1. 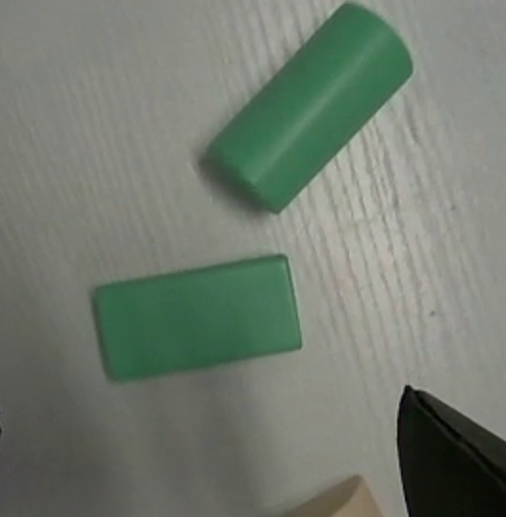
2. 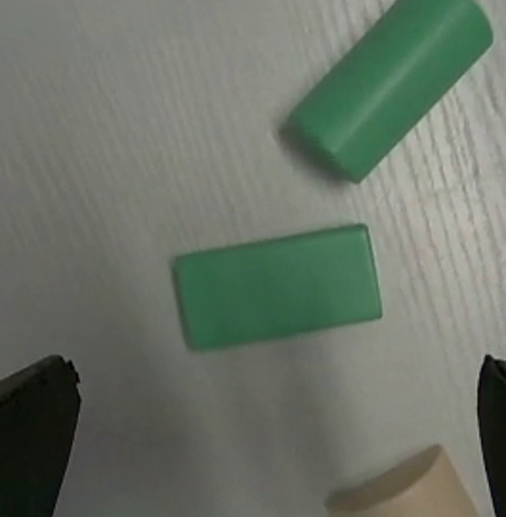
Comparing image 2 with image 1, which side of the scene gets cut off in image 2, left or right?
right
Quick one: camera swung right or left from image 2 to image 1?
right
